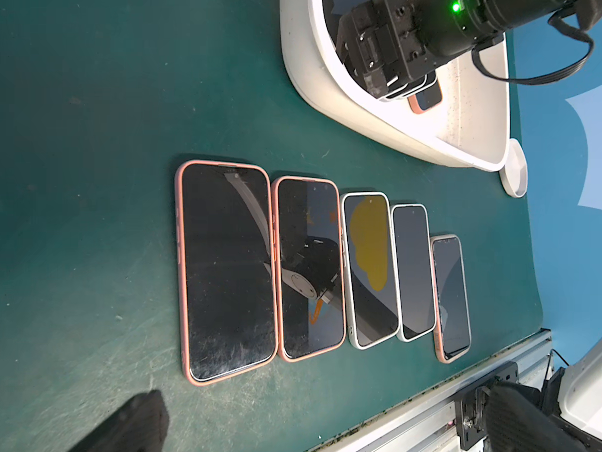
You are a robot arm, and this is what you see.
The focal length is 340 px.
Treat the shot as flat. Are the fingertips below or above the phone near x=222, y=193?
In the shot, the fingertips are below the phone near x=222, y=193.
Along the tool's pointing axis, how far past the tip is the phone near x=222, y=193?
About 6.6 in, forward only.
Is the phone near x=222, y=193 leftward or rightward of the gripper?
I'd say left.
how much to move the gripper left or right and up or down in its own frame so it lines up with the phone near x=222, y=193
You'd move 3.1 in to the left and 0.8 in down.
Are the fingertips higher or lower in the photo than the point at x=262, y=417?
The fingertips are higher in the photo.
